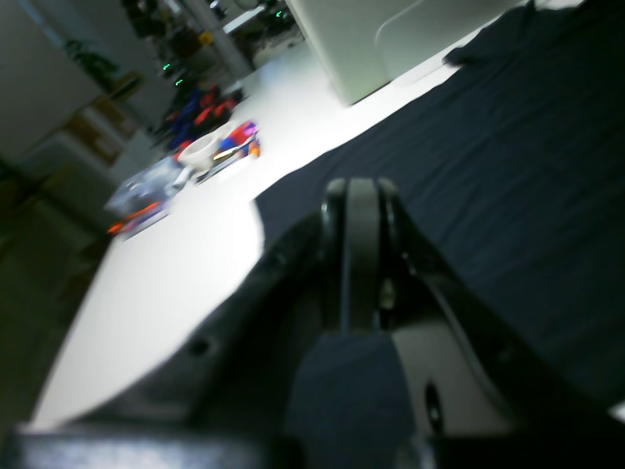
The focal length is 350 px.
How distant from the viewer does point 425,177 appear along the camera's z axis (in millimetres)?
448

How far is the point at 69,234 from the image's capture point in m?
2.494

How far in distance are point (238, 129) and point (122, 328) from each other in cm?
55.7

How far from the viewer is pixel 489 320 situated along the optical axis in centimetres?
6.4

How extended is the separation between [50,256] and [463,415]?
9.044 ft

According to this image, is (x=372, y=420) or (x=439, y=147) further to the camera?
(x=439, y=147)

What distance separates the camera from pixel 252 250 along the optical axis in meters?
0.554

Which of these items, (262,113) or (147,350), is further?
(262,113)

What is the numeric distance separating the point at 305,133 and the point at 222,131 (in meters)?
0.337

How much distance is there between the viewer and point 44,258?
7.491 feet

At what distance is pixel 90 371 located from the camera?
1.864 feet

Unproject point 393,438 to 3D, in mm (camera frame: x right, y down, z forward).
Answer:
(63, 157, 264)

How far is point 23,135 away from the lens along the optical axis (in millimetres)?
2727

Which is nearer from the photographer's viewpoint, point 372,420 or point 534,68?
point 372,420

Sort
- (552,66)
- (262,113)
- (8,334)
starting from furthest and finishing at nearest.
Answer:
(8,334) > (262,113) > (552,66)

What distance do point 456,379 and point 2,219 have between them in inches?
110.88

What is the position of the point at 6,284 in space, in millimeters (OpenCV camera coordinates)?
(-1577, 265, 2041)

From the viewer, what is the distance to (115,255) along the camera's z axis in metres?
0.850

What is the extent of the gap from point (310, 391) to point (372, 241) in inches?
11.05

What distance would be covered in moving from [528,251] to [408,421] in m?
0.181

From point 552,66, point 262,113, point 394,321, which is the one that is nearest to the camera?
point 394,321

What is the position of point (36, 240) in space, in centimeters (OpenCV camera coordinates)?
(-162.7, 3.4, 232.4)

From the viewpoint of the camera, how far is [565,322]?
245mm
